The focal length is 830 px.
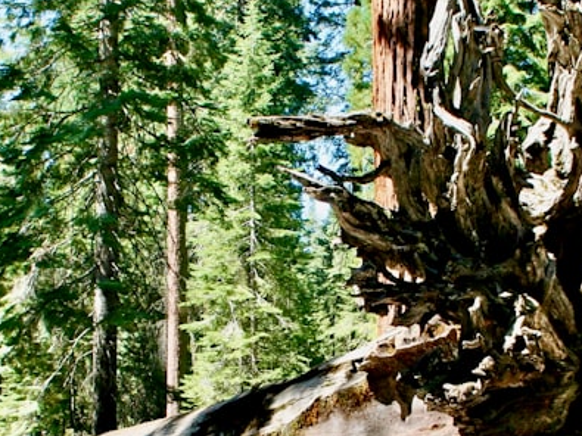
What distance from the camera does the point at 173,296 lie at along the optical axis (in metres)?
22.7

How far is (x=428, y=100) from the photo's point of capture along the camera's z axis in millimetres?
5945

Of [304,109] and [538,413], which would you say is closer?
[538,413]

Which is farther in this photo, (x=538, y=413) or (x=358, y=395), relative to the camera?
(x=358, y=395)

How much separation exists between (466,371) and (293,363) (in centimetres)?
1854

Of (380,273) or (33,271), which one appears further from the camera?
(33,271)

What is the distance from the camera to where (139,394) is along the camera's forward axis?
2294 centimetres

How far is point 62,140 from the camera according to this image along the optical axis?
15.4 meters

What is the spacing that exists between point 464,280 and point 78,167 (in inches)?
469

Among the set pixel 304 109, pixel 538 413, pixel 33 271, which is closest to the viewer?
pixel 538 413

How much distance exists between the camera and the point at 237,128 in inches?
1016

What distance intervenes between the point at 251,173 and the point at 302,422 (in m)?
16.8

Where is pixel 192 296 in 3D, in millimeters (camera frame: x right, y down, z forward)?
(-2818, 2272, 23703)

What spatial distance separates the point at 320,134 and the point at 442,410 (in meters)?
1.99

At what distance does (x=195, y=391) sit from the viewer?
2259 centimetres

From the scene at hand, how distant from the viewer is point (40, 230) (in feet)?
53.3

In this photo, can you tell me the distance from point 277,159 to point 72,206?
9.50 m

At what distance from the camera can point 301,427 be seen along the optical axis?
26.8ft

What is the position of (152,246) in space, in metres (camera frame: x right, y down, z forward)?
(-3.12, 0.66, 18.81)

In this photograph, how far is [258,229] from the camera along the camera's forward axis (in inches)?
960

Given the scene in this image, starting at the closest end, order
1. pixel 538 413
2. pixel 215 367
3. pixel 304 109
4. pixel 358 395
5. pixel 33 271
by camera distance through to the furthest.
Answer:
pixel 538 413
pixel 358 395
pixel 33 271
pixel 215 367
pixel 304 109

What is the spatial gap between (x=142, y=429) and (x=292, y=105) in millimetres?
19594

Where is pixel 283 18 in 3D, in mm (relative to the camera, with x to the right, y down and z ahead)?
(-296, -8516, 36103)
